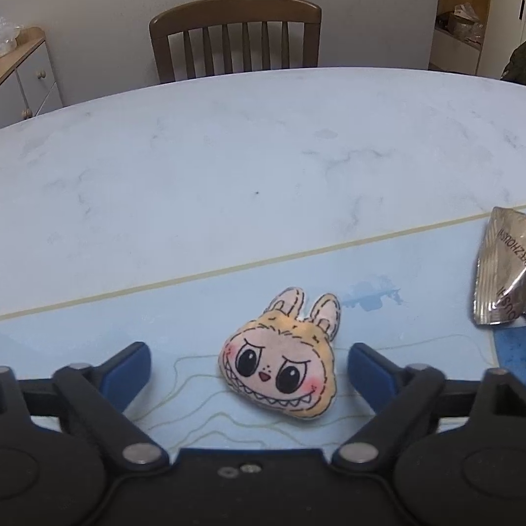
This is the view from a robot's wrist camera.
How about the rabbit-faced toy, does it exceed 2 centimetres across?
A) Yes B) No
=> A
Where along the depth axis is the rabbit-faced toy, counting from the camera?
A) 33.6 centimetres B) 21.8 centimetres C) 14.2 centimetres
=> C
